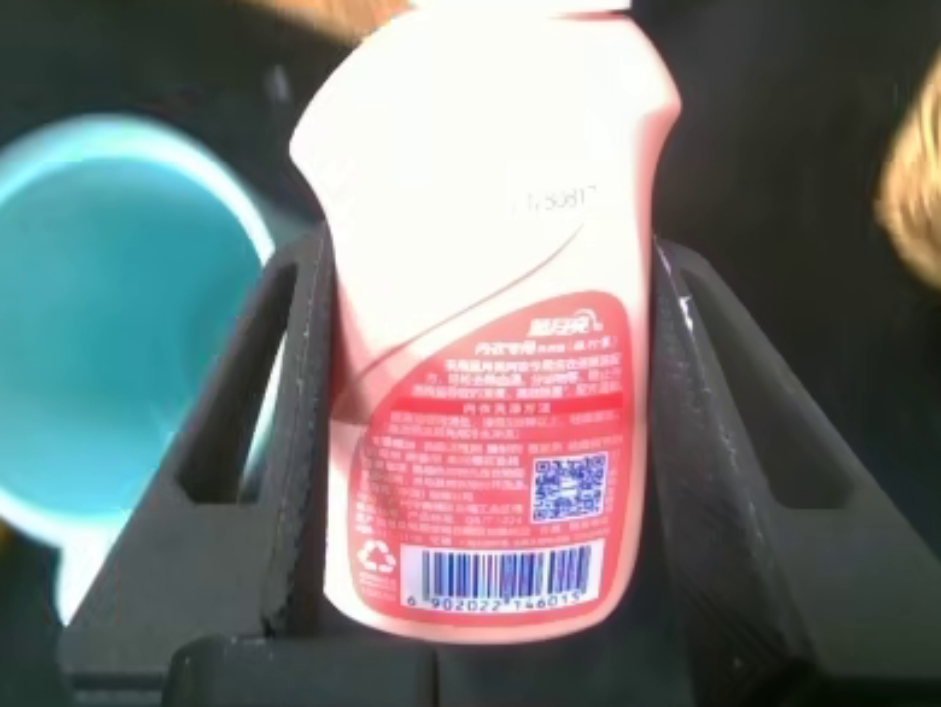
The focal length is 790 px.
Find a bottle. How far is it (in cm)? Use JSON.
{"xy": [486, 126], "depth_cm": 9.1}
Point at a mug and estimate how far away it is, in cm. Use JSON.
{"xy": [100, 252], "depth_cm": 18.5}
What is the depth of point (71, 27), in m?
0.263
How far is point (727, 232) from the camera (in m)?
0.224
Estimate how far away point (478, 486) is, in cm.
10.4
